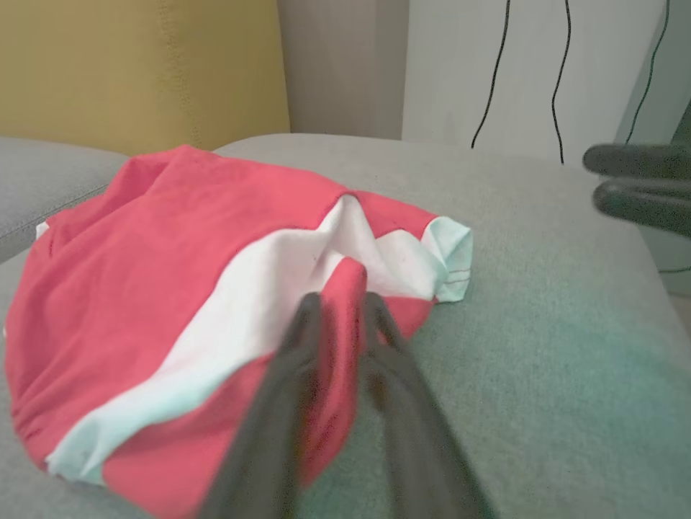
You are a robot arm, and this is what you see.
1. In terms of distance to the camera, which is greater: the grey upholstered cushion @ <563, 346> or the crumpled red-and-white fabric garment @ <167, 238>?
the grey upholstered cushion
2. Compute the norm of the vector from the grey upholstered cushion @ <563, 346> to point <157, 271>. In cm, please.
about 20.3 cm
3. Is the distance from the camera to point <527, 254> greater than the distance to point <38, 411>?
yes
